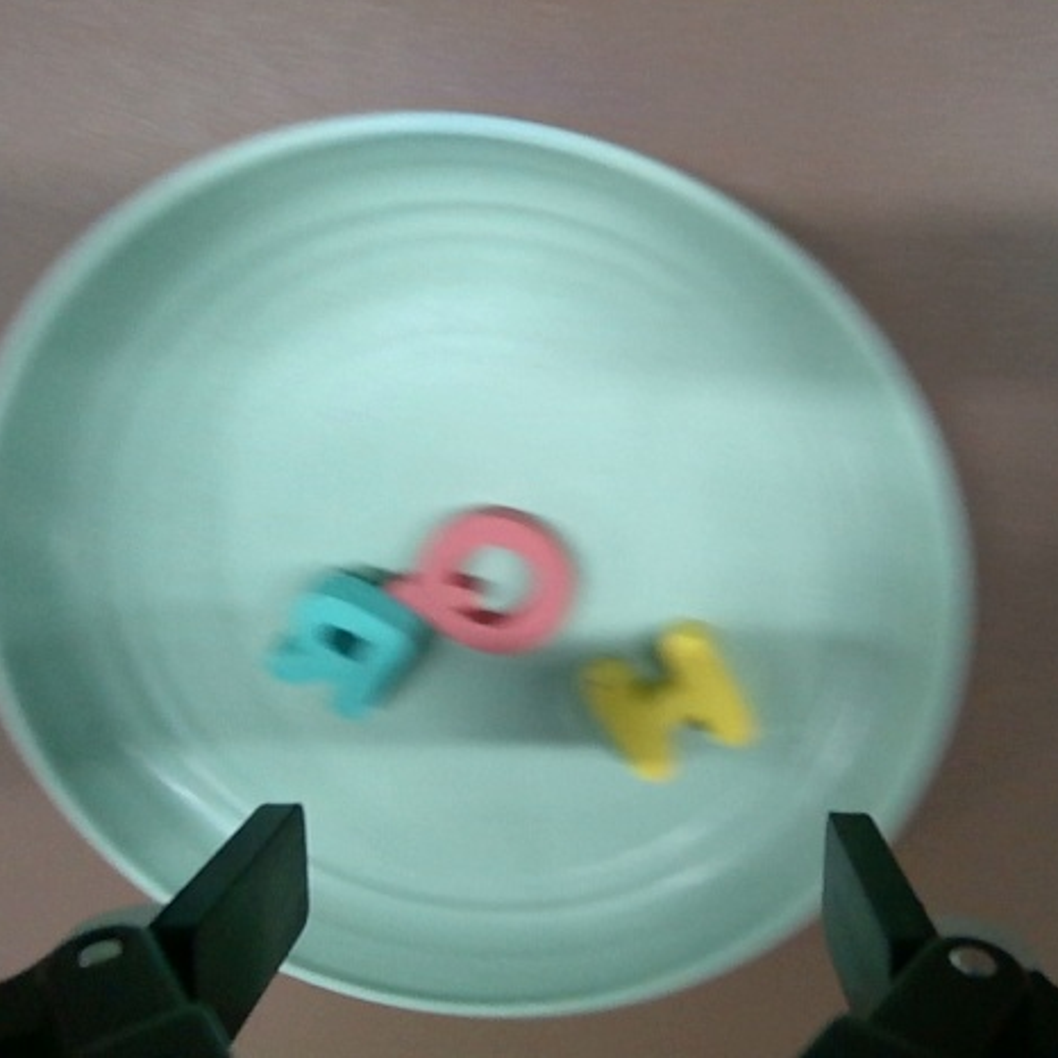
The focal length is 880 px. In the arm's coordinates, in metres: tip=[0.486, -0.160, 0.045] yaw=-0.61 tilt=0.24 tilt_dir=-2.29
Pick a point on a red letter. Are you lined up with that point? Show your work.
Red letter: at (491, 584)
Going straight down, the gripper lands at: (583, 721)
Gap right in the image: about -0.019 m
Gap up in the image: about 0.036 m
Image right, in the arm's axes = (cos(yaw), sin(yaw)) = (cos(-0.61), sin(-0.61)) = (0.820, -0.573)
Image up, in the arm's axes = (-sin(yaw), cos(yaw)) = (0.573, 0.820)
Move = gap right * image right + gap up * image up = -0.019 * (0.820, -0.573) + 0.036 * (0.573, 0.820) = (0.005, 0.040) m
Goal = tip + move = (0.486, -0.160) + (0.005, 0.040) = (0.491, -0.120) m
Length of the move = sqrt(0.005^2 + 0.040^2) = 0.040 m
Lined up (within 0.02 m)? 0.040 >= 0.02, so no
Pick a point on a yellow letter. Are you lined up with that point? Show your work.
Yellow letter: at (670, 700)
Going straight down, the gripper lands at: (583, 721)
Gap right in the image: about 0.020 m
Gap up in the image: about 0.010 m
Image right, in the arm's axes = (cos(yaw), sin(yaw)) = (cos(-0.61), sin(-0.61)) = (0.820, -0.573)
Image up, in the arm's axes = (-sin(yaw), cos(yaw)) = (0.573, 0.820)
Move = gap right * image right + gap up * image up = 0.020 * (0.820, -0.573) + 0.010 * (0.573, 0.820) = (0.022, -0.003) m
Goal = tip + move = (0.486, -0.160) + (0.022, -0.003) = (0.508, -0.163) m
Length of the move = sqrt(0.022^2 + (-0.003)^2) = 0.022 m
Lined up (within 0.02 m)? 0.022 >= 0.02, so no
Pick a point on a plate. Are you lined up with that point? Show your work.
Plate: at (457, 312)
Going straight down, the gripper lands at: (583, 721)
Gap right in the image: about -0.022 m
Gap up in the image: about 0.096 m
Image right, in the arm's axes = (cos(yaw), sin(yaw)) = (cos(-0.61), sin(-0.61)) = (0.820, -0.573)
Image up, in the arm's axes = (-sin(yaw), cos(yaw)) = (0.573, 0.820)
Move = gap right * image right + gap up * image up = -0.022 * (0.820, -0.573) + 0.096 * (0.573, 0.820) = (0.037, 0.091) m
Goal = tip + move = (0.486, -0.160) + (0.037, 0.091) = (0.523, -0.069) m
Length of the move = sqrt(0.037^2 + 0.091^2) = 0.098 m
Lined up (within 0.02 m)? 0.098 >= 0.02, so no
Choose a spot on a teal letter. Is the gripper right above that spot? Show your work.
Teal letter: at (350, 641)
Going straight down, the gripper lands at: (583, 721)
Gap right in the image: about -0.050 m
Gap up in the image: about 0.026 m
Image right, in the arm's axes = (cos(yaw), sin(yaw)) = (cos(-0.61), sin(-0.61)) = (0.820, -0.573)
Image up, in the arm's axes = (-sin(yaw), cos(yaw)) = (0.573, 0.820)
Move = gap right * image right + gap up * image up = -0.050 * (0.820, -0.573) + 0.026 * (0.573, 0.820) = (-0.026, 0.050) m
Goal = tip + move = (0.486, -0.160) + (-0.026, 0.050) = (0.460, -0.110) m
Length of the move = sqrt((-0.026)^2 + 0.050^2) = 0.056 m
Lined up (within 0.02 m)? 0.056 >= 0.02, so no
